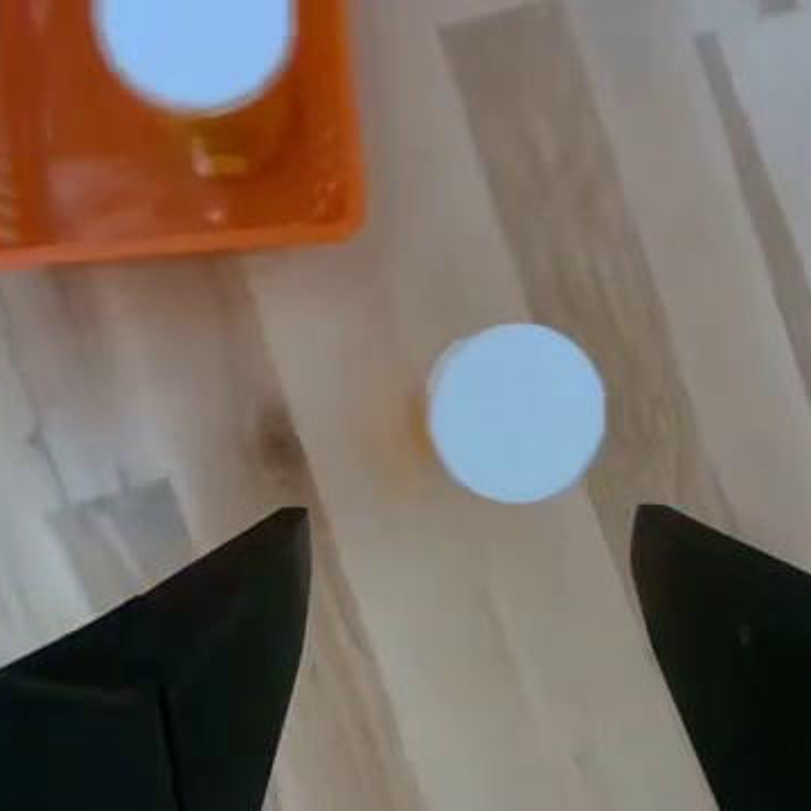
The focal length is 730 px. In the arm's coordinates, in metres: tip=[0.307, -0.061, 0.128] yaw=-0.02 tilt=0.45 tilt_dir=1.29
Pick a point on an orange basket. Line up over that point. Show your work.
Orange basket: at (39, 165)
Where the gripper would land: (394, 505)
Error right in the picture ≈ -0.113 m
Error up in the picture ≈ 0.107 m
Picture right, in the arm's axes = (cos(yaw), sin(yaw)) = (cos(-0.02), sin(-0.02)) = (1.000, -0.020)
Picture up, in the arm's axes = (-sin(yaw), cos(yaw)) = (0.020, 1.000)
Move = error right · picture right + error up · picture up = -0.113 · (1.000, -0.020) + 0.107 · (0.020, 1.000) = (-0.111, 0.109) m
Goal = tip + move = (0.307, -0.061) + (-0.111, 0.109) = (0.196, 0.048) m
Length of the move = √((-0.111)² + 0.109²) = 0.156 m
Lined up before moving (within 0.02 m)? 0.156 ≥ 0.02, so no
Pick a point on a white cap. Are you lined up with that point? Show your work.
White cap: at (514, 386)
Where the gripper would land: (394, 505)
Error right in the picture ≈ 0.023 m
Error up in the picture ≈ 0.032 m
Picture right, in the arm's axes = (cos(yaw), sin(yaw)) = (cos(-0.02), sin(-0.02)) = (1.000, -0.020)
Picture up, in the arm's axes = (-sin(yaw), cos(yaw)) = (0.020, 1.000)
Move = error right · picture right + error up · picture up = 0.023 · (1.000, -0.020) + 0.032 · (0.020, 1.000) = (0.024, 0.032) m
Goal = tip + move = (0.307, -0.061) + (0.024, 0.032) = (0.331, -0.029) m
Length of the move = √(0.024² + 0.032²) = 0.040 m
Lined up (within 0.02 m)? 0.040 ≥ 0.02, so no
